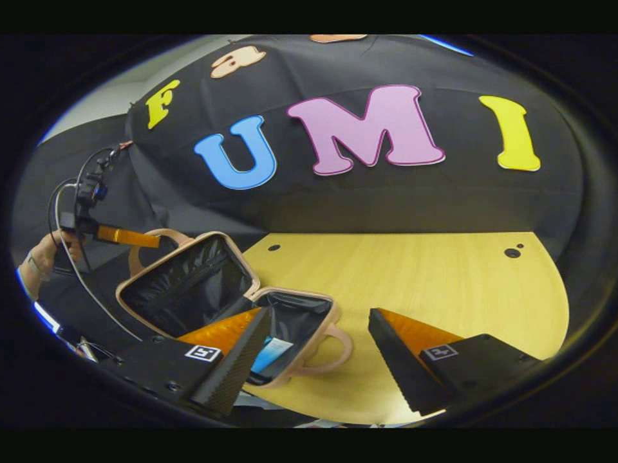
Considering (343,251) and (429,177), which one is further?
(343,251)

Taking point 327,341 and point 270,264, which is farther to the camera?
point 270,264

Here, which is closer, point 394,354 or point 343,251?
point 394,354

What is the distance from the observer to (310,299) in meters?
0.413

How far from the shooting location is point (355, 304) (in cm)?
43.6

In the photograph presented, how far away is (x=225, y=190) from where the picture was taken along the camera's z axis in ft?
2.324

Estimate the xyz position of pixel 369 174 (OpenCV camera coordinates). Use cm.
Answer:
(17.3, -19.2, 52.7)

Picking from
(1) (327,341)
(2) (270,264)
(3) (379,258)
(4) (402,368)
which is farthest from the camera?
(2) (270,264)

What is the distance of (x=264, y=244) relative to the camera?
89.0cm

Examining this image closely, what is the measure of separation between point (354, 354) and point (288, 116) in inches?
27.62

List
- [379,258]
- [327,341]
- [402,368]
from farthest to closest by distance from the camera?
[379,258]
[327,341]
[402,368]

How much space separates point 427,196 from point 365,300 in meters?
0.392

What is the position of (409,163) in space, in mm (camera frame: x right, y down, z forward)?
(274, -221, 454)

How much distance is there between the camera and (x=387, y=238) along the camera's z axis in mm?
651

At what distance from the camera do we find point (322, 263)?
637mm

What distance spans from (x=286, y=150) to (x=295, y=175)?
0.339ft

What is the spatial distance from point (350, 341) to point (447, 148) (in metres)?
0.591

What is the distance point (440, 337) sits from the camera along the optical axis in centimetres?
7.6

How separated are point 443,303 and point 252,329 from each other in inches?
16.90

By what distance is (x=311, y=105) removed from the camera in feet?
1.402

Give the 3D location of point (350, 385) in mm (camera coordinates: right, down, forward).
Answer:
(73, 308, 227)

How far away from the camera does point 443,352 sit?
5.6cm

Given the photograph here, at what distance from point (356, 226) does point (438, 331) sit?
0.620m
